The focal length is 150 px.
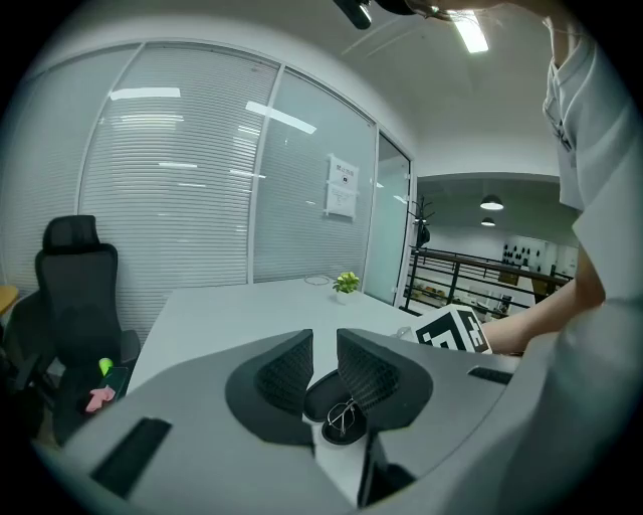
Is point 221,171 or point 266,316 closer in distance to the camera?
point 266,316

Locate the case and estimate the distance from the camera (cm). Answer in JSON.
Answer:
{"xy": [325, 393], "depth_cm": 24.1}

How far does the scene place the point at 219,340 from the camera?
37.1 centimetres

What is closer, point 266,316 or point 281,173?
point 266,316

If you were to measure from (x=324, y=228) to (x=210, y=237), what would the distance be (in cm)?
75.3

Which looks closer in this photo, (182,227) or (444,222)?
(182,227)

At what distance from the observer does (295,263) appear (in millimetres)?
1039

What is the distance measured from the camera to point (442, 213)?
255.9 cm

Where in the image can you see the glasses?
(344, 414)

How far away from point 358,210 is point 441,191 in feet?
6.773

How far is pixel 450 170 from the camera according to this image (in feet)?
5.135

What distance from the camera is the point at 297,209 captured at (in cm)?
98.3

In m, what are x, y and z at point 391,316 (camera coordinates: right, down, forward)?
(0.310, 0.269, 0.621)

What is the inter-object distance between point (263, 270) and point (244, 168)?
24.29 inches

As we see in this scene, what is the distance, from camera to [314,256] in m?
1.124

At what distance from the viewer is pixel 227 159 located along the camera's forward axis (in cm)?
67.3

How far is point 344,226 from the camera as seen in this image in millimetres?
1246

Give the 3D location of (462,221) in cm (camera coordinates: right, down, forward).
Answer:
(272.2, -67.3, 228.4)

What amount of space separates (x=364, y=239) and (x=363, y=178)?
579 millimetres
